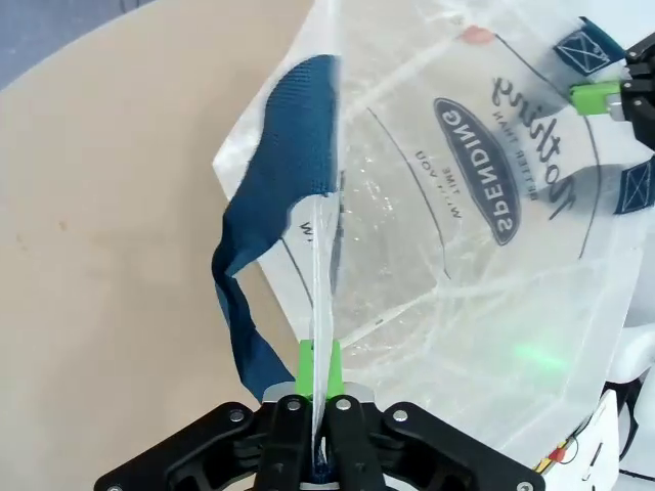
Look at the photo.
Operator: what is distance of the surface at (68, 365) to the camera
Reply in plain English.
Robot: The distance from the camera to the surface at (68, 365) is 321 mm.
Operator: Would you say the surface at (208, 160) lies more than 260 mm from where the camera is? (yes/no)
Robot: Yes.
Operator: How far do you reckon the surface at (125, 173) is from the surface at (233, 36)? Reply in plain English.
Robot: The estimated distance from the surface at (233, 36) to the surface at (125, 173) is 193 mm.
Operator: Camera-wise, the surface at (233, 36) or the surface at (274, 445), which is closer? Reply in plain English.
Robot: Measured from the camera, the closer of the surface at (233, 36) and the surface at (274, 445) is the surface at (274, 445).
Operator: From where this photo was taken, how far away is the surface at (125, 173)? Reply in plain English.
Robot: In this image, the depth of the surface at (125, 173) is roughly 336 mm.
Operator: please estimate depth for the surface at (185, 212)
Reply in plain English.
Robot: The camera is separated from the surface at (185, 212) by 359 mm.
